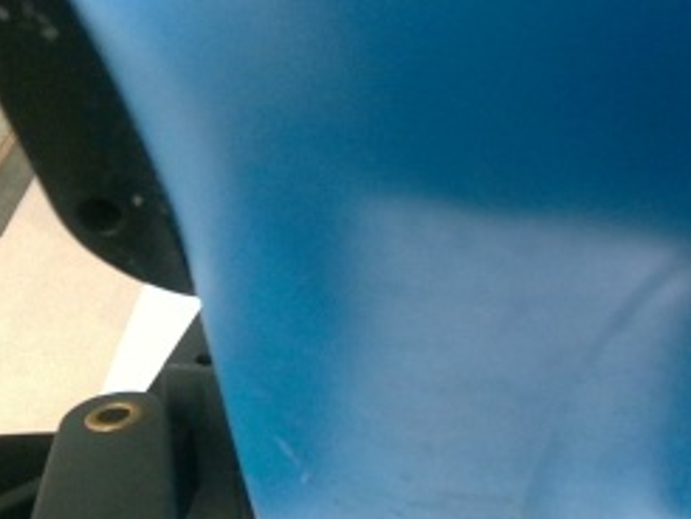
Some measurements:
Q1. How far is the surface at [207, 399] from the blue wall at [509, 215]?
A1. 0.055 meters.

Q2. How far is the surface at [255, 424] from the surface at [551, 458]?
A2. 0.031 meters.

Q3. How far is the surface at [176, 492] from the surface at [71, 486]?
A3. 0.010 meters.

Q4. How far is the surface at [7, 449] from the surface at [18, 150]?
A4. 1.432 meters.

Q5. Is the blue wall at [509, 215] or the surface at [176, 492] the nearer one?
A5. The blue wall at [509, 215].

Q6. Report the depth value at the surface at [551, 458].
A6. 0.058 meters.

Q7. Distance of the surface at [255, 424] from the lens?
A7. 0.067 meters.

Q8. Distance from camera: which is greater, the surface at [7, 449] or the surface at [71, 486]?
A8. The surface at [7, 449].

